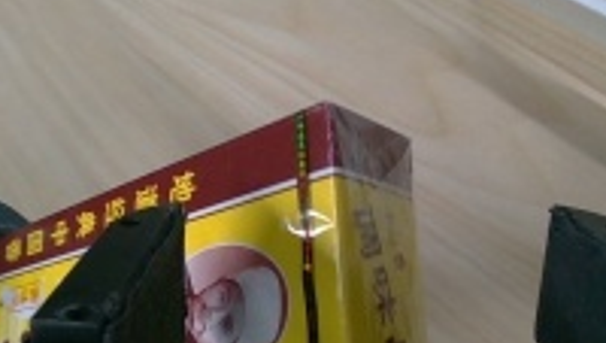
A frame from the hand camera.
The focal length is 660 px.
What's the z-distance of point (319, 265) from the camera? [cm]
10.6cm
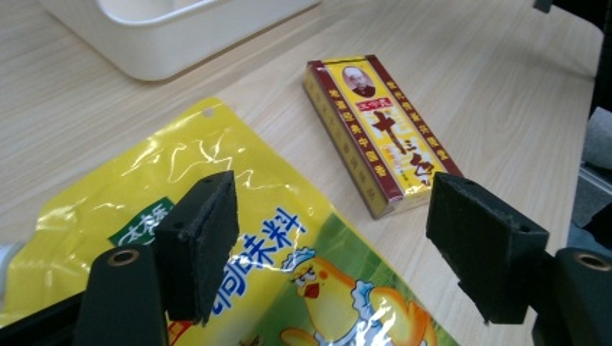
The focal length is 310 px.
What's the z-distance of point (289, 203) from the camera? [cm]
16.8cm
